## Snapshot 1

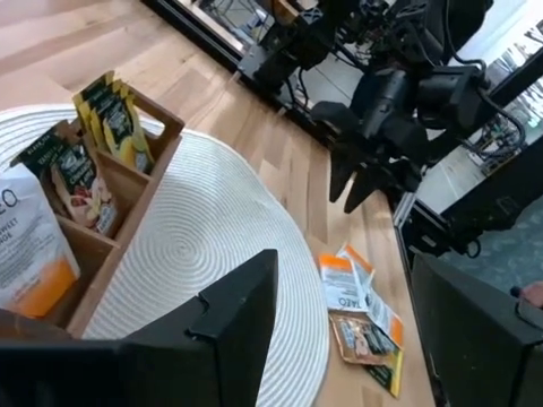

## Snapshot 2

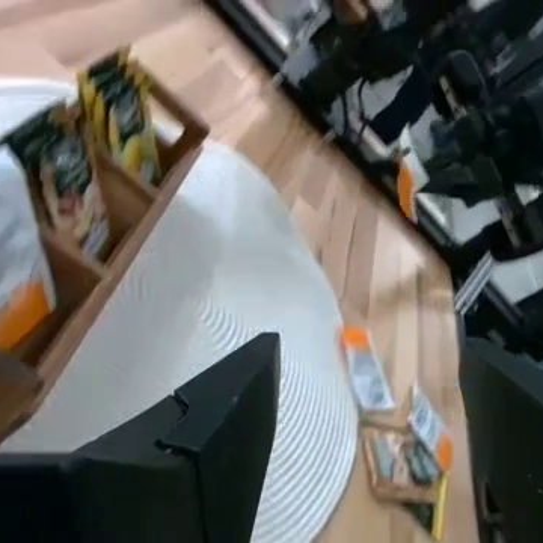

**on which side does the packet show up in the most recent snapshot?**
Left.

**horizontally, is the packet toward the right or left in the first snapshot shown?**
Left.

